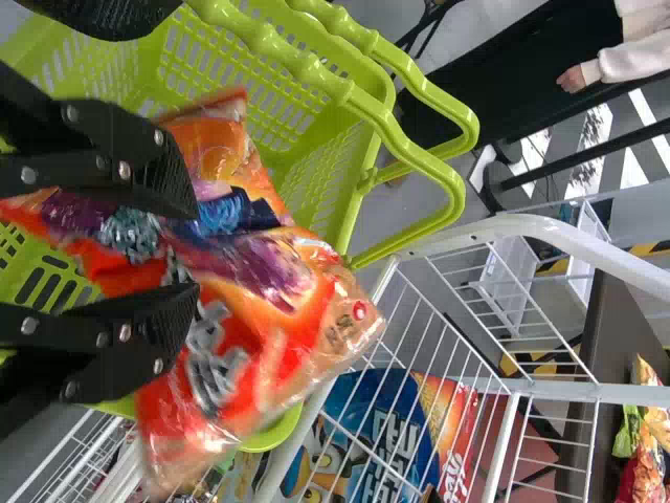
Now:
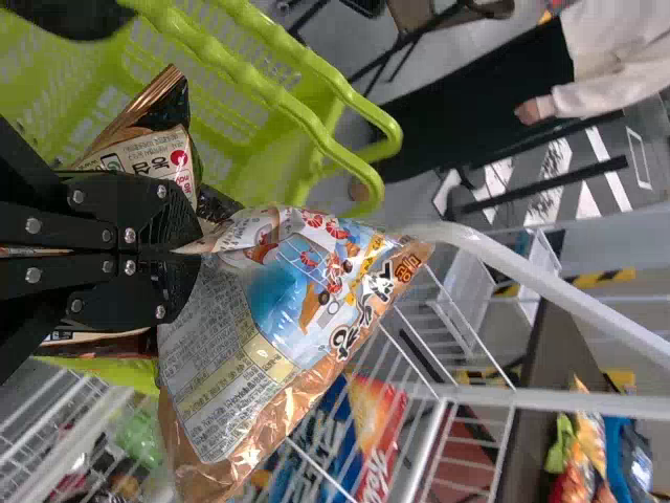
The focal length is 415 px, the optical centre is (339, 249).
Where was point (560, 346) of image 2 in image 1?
[619, 324]
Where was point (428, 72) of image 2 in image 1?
[456, 45]
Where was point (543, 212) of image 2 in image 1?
[585, 181]
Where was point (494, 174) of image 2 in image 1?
[531, 146]
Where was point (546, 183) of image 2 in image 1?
[589, 152]
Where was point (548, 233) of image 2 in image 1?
[593, 204]
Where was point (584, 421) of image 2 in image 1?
[652, 403]
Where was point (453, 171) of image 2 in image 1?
[488, 146]
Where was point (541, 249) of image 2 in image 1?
[589, 222]
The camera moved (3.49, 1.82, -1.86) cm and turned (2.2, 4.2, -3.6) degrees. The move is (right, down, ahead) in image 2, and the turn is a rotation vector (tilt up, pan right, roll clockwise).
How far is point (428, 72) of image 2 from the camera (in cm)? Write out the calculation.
Same point in image 1: (456, 45)
Lens distortion: small
With the camera's turn undone = (456, 45) rotated by (-2.2, -4.2, 3.6) degrees = (434, 74)
Disparity in x = 434 − 428 = 6 px, too small to triangulate
Depth by eye ≈ 250.0 cm
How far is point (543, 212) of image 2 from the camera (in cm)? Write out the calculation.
Same point in image 1: (585, 181)
Lens distortion: small
With the camera's turn undone = (585, 181) rotated by (-2.2, -4.2, 3.6) degrees = (548, 214)
Disparity in x = 548 − 543 = 5 px, too small to triangulate
Depth by eye ≈ 338.8 cm
